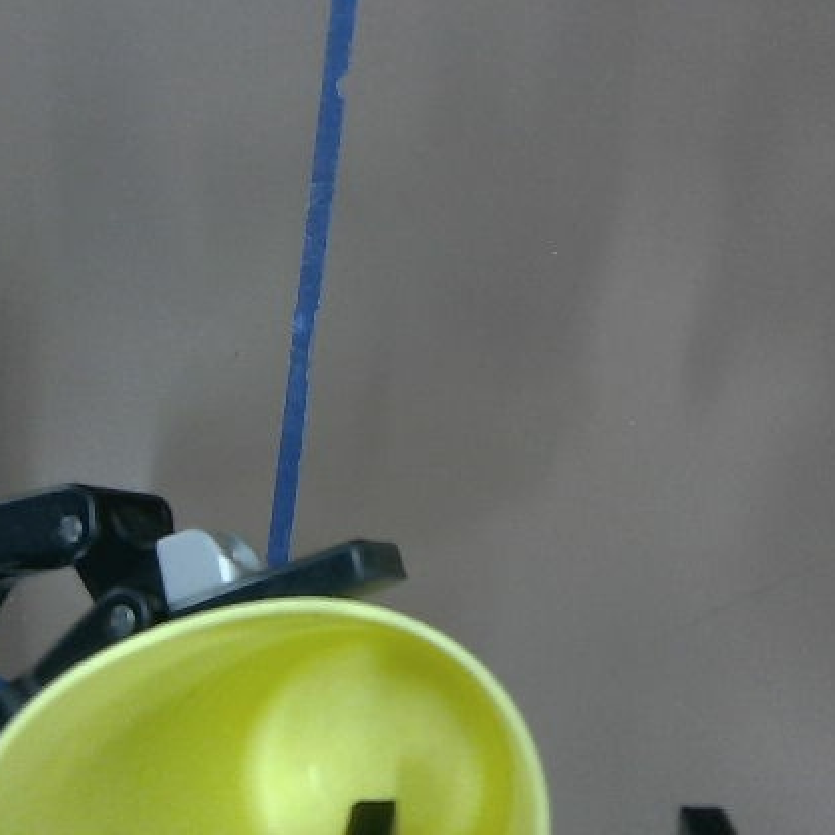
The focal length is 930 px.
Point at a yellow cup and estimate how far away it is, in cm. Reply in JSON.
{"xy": [252, 719], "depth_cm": 17.2}
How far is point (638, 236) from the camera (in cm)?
26.5
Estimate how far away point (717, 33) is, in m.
0.25
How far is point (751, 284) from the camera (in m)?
0.25
